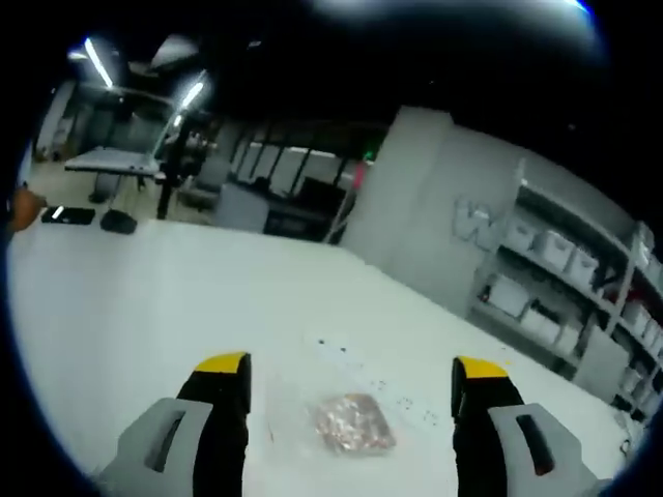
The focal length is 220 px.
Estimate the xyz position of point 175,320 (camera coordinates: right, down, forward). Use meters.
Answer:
(-0.202, 0.076, 0.198)

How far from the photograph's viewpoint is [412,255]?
2.553 meters

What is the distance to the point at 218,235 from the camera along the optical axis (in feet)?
1.686

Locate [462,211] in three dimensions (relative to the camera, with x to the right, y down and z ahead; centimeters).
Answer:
(138.8, -52.9, 229.3)

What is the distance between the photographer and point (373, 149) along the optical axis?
120.58 inches

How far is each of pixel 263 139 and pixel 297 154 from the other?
1.172 metres

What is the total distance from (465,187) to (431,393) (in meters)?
2.627

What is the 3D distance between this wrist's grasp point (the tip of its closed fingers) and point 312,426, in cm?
11.7

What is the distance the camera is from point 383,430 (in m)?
0.165

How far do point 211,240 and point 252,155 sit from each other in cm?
466.0

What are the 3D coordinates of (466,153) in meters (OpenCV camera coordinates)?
(1.553, -1.311, 2.270)

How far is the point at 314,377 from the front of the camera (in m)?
0.228

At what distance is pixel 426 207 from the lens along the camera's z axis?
8.249ft

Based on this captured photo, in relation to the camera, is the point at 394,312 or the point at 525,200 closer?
the point at 394,312

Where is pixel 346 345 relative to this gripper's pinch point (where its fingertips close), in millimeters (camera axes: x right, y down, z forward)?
(-8, 81, 193)

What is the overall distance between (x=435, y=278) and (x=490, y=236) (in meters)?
0.823

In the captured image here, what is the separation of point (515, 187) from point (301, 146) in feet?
11.662

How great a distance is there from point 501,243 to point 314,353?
74.56 inches

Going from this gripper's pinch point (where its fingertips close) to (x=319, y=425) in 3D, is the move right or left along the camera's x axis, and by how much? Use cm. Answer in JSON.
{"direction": "left", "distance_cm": 3.5}

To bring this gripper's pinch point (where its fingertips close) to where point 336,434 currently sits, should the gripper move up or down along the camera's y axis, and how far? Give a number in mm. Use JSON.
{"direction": "down", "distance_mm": 114}

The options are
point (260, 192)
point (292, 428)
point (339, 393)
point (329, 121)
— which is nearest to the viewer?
point (292, 428)

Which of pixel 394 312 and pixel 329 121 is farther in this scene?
pixel 329 121

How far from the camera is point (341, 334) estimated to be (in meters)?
0.344

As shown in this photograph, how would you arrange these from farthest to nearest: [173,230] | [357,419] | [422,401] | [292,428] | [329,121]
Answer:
1. [329,121]
2. [173,230]
3. [422,401]
4. [357,419]
5. [292,428]

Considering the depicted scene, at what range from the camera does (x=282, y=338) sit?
0.899 ft

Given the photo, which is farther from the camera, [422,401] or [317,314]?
[317,314]

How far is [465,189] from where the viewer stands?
2277 mm
